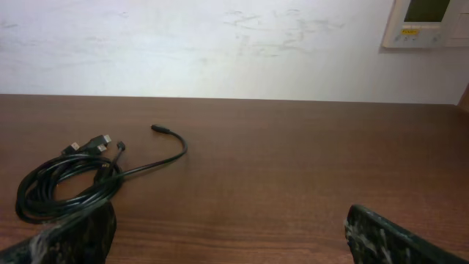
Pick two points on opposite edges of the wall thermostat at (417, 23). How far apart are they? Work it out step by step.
Real size ≈ 13.8 cm
Opposite edges: (388, 23), (454, 23)
Apparent size = 454 - 388 = 66 px
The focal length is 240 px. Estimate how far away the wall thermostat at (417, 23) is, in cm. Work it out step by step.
Depth = focal length · real size / apparent size = 240 · 13.8 / 66 = 50.2 cm
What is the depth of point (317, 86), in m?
0.608
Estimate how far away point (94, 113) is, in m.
0.551
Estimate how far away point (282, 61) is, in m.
0.579
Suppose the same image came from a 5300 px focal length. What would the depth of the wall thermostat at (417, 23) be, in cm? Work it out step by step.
Depth = focal length · real size / apparent size = 5300 · 13.8 / 66 = 1108.2 cm
